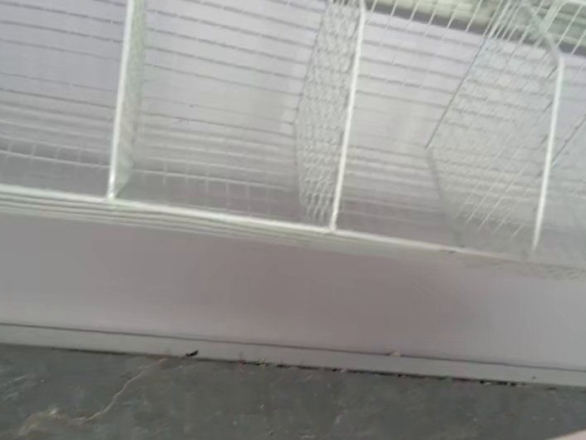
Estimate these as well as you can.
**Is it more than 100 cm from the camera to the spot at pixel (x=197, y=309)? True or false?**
False

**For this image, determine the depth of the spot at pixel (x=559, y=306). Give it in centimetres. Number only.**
62.5

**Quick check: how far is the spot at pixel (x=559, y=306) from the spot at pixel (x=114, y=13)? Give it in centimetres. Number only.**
53.2

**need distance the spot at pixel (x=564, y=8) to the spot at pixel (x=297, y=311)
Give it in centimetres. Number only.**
35.5

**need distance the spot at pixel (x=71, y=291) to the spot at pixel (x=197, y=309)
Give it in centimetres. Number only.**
12.4

